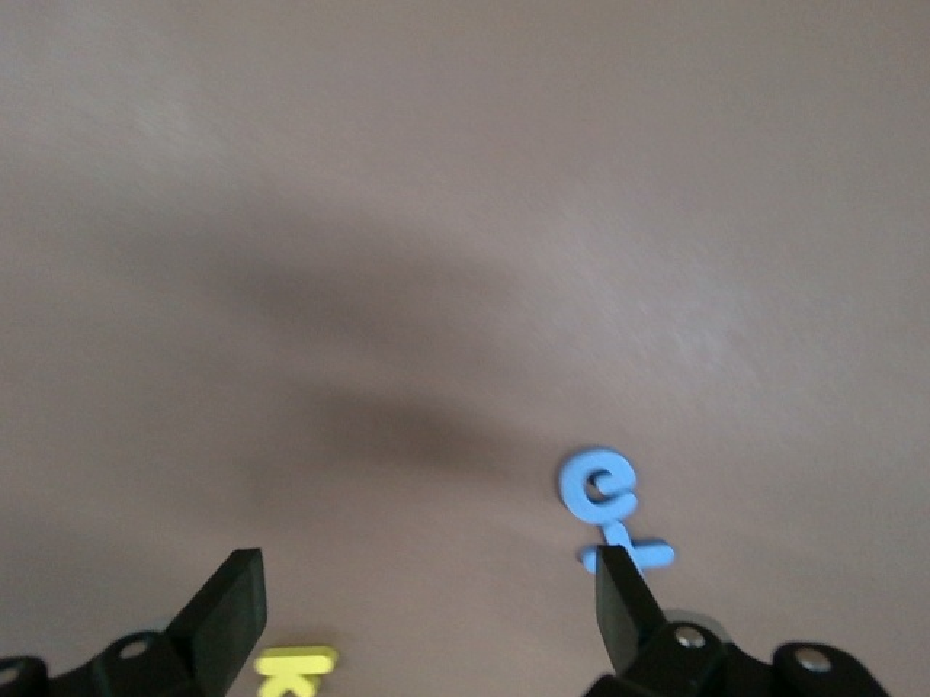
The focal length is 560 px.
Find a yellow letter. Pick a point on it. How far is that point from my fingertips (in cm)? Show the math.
Where the fingertips would meet: at (430, 555), depth: about 16.4 cm
Yellow letter: at (295, 664), depth: about 25.7 cm
Forward = object depth - fingertip depth = 25.7 - 16.4 = 9.3 cm
Right of the fingertips: about -6.8 cm
Down from the fingertips: about 8.5 cm
Total distance = sqrt(forward^2 + right^2 + down^2) = sqrt(9.3^2 + (-6.8)^2 + 8.5^2) = 14.3 cm
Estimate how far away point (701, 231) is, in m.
0.236
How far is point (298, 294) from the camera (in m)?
0.244
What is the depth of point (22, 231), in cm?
24.5
